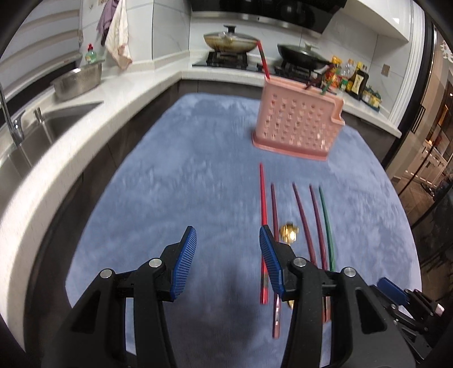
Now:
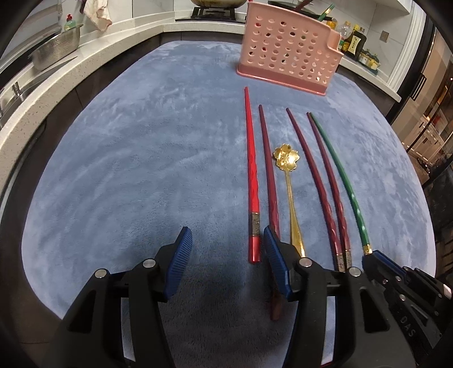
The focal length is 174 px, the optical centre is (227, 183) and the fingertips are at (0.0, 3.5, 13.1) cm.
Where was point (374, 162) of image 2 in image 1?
[362, 221]
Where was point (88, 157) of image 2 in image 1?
[138, 224]
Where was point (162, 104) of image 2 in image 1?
[194, 180]
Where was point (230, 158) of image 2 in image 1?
[249, 234]
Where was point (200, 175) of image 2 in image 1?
[229, 247]
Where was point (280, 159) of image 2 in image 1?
[284, 235]
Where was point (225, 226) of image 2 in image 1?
[246, 283]
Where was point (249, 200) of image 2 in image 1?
[262, 261]
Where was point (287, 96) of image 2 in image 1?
[294, 169]
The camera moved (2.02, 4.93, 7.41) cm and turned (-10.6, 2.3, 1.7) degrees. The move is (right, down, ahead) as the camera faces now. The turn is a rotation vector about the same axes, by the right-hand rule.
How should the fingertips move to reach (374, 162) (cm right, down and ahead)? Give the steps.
In image 1: (362, 221)
Lens distortion: too large to triangulate
Depth ≈ 20.0 cm
Right of the camera ≈ 23.3 cm
Down from the camera ≈ -3.3 cm
Offset = (right, down, depth) − fingertips = (23.3, -3.3, 20.0) − (0.0, 3.5, 13.1) = (23.3, -6.8, 6.9) cm
Between the fingers? no
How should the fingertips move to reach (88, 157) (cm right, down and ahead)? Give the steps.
In image 1: (138, 224)
Lens distortion: too large to triangulate
Depth ≈ 15.0 cm
Right of the camera ≈ -15.7 cm
Down from the camera ≈ -2.9 cm
Offset = (right, down, depth) − fingertips = (-15.7, -2.9, 15.0) − (0.0, 3.5, 13.1) = (-15.7, -6.4, 1.9) cm
Between the fingers? no
